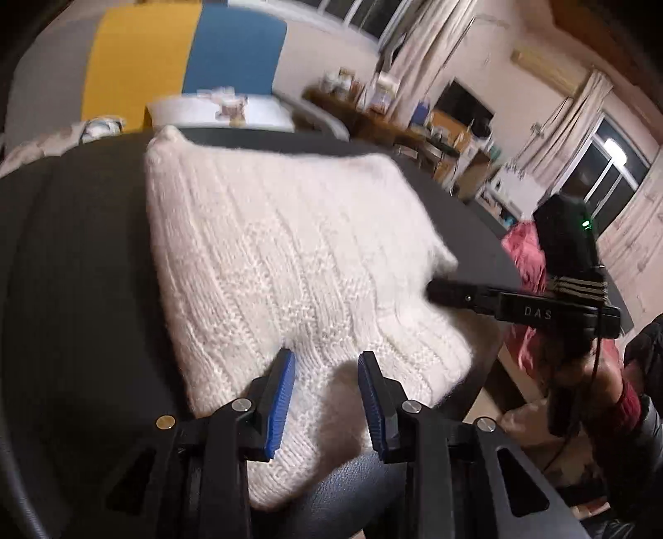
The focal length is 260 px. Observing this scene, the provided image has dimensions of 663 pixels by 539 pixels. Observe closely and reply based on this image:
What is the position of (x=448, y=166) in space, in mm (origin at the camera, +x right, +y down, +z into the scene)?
(971, -965, 1665)

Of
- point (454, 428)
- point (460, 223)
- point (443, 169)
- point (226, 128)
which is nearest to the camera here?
point (454, 428)

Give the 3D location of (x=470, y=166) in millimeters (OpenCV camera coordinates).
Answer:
(1595, -1353, 2230)

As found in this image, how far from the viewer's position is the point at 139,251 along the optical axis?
0.167 meters

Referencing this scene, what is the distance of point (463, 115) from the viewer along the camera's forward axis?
5.757ft

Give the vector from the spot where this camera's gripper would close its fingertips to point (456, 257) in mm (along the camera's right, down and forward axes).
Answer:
(222, -90, 259)

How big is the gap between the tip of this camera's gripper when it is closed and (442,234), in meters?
0.387

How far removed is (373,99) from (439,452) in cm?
153.0

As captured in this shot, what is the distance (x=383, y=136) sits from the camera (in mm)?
1139

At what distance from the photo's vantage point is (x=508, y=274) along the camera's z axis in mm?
474

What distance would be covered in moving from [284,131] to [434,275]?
461mm

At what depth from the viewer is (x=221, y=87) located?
2.218 feet

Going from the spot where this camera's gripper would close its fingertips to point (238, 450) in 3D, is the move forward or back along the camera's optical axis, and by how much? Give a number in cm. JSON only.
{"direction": "back", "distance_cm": 7.3}

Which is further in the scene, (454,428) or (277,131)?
(277,131)

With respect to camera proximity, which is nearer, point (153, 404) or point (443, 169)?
point (153, 404)

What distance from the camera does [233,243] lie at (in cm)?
11.7

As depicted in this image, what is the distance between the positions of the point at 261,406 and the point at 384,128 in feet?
4.359

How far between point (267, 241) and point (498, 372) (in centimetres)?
127.0

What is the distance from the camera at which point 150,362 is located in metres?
0.124

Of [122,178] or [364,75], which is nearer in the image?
[122,178]

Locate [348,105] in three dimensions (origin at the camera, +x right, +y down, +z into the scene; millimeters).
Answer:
(115, -919, 1031)

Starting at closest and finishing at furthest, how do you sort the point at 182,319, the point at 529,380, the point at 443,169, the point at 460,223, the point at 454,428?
1. the point at 454,428
2. the point at 182,319
3. the point at 460,223
4. the point at 529,380
5. the point at 443,169

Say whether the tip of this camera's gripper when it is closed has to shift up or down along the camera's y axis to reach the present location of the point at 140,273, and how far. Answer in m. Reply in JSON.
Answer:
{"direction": "up", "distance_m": 0.047}

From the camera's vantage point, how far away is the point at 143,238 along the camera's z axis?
0.572 ft

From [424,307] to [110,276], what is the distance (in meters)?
0.256

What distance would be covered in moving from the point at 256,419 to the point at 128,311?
0.444 feet

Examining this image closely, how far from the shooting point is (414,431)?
6.5 centimetres
